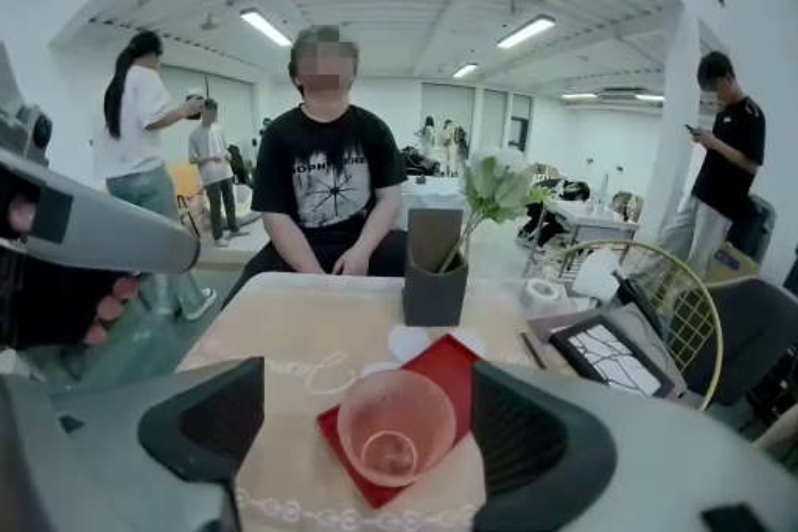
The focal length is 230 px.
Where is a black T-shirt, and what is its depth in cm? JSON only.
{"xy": [299, 185], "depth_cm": 66.9}
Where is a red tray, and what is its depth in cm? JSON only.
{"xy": [445, 361], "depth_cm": 26.4}
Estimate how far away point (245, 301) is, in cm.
37.8
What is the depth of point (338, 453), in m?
0.173
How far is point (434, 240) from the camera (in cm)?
33.1
